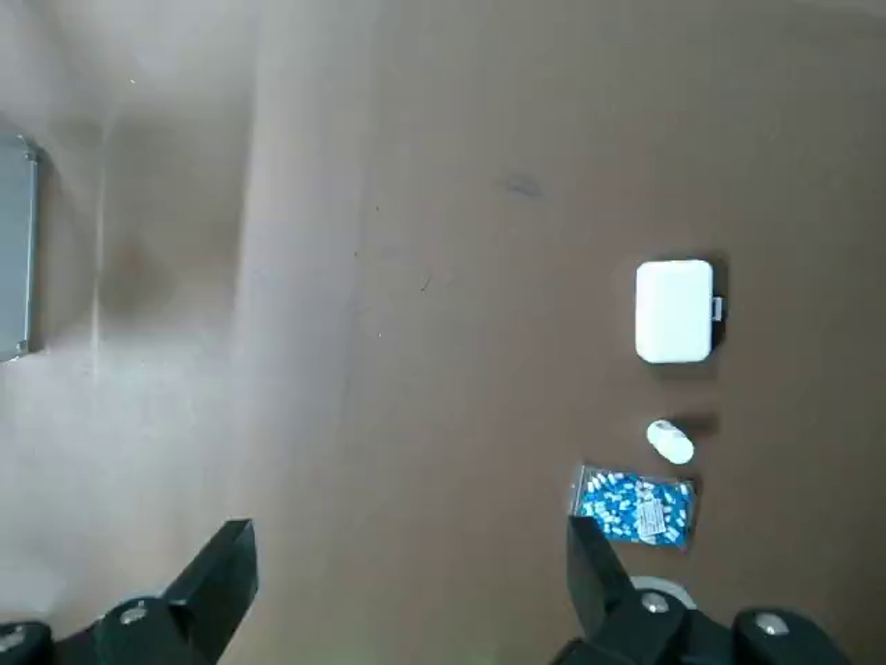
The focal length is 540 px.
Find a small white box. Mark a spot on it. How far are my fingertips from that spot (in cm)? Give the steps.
Where the fingertips would meet: pixel (415, 522), depth ~ 15.6 cm
Small white box: pixel (674, 290), depth ~ 56.1 cm
Ahead = object depth - fingertip depth = 56.1 - 15.6 = 40.5 cm
Right of the fingertips ~ 25.0 cm
Down from the fingertips ~ -10.1 cm
Straight-line distance = sqrt(ahead**2 + right**2 + down**2) = sqrt(40.5**2 + 25.0**2 + (-10.1)**2) = 48.7 cm
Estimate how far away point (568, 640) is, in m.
0.66
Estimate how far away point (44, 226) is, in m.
0.61
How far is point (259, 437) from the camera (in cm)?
63.3
